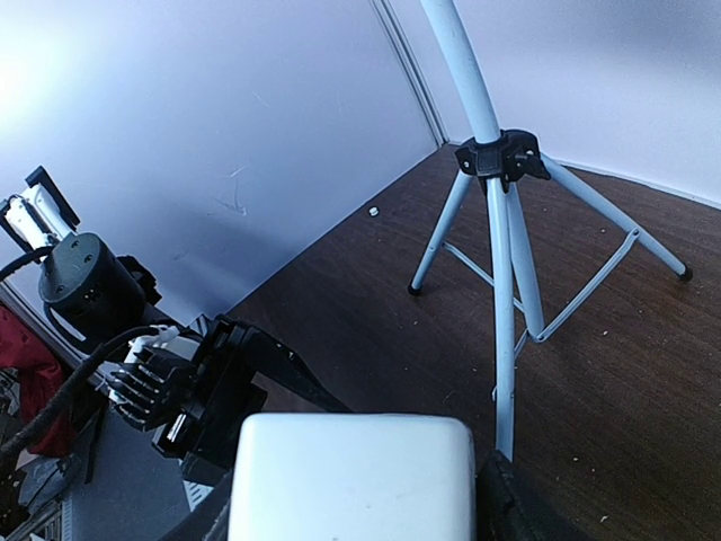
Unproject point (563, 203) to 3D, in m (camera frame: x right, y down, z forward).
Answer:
(0.321, -0.105, 0.558)

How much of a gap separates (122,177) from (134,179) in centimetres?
2.6

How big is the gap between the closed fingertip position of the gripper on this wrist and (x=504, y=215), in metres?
0.195

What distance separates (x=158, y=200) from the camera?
672 millimetres

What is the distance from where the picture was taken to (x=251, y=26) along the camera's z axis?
63.5cm

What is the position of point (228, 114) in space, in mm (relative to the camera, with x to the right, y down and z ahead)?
(-273, -305, 684)

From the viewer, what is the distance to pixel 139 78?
569 millimetres

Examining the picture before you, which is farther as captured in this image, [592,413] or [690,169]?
[690,169]

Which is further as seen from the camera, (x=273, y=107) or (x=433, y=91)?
(x=433, y=91)

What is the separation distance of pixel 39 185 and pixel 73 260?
0.266 metres

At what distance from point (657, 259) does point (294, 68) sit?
0.737 meters

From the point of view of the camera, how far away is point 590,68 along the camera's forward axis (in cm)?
47.2

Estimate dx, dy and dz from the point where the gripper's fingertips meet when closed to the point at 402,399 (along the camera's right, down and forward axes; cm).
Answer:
(4.2, 10.2, 34.5)

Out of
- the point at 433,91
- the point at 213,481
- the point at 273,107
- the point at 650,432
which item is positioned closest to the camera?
the point at 213,481

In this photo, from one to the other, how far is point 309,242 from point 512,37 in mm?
609

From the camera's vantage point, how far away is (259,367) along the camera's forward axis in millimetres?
214

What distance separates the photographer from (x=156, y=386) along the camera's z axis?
13.9cm

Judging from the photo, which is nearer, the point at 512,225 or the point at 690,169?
the point at 512,225

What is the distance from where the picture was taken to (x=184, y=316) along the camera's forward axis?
2.559ft

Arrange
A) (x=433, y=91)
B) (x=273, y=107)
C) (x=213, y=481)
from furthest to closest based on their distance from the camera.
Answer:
(x=433, y=91)
(x=273, y=107)
(x=213, y=481)

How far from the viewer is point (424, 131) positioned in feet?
3.034

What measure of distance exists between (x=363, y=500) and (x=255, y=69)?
31.10 inches

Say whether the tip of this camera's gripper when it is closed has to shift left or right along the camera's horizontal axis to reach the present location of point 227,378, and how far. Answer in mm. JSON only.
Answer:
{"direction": "left", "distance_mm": 84}

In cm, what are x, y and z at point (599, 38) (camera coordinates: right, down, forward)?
(34.8, -34.1, 42.4)

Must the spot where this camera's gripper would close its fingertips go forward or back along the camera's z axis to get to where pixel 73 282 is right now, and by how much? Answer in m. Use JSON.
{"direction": "forward", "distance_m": 0.089}

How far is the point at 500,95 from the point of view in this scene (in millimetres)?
678

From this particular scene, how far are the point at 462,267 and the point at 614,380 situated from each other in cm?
28.3
